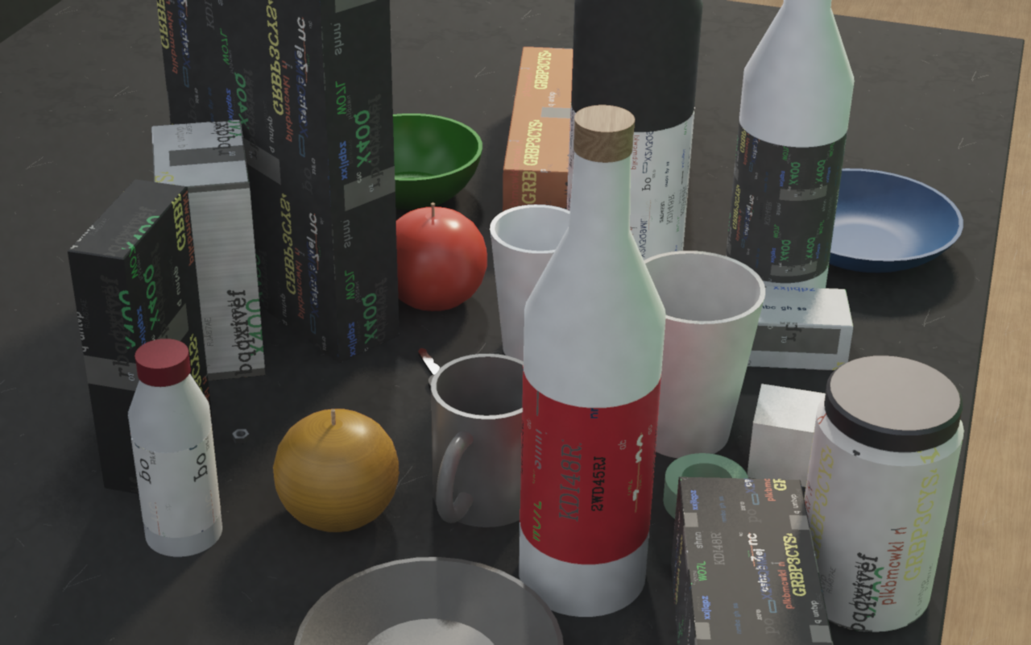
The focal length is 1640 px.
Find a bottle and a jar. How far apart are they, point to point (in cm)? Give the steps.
Bottle: pixel (173, 452), depth ≈ 95.0 cm
Jar: pixel (881, 488), depth ≈ 88.3 cm
Offset across the image ≈ 39.5 cm
Depth offset = 95.0 - 88.3 = 6.7 cm
Distance = √(offset across the image² + depth offset²) = √(39.5² + 6.7²) = 40.1 cm
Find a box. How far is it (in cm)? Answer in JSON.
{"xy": [134, 307], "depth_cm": 96.6}
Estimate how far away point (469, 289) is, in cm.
120.2
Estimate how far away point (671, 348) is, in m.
1.02
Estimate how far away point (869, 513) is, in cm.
89.4
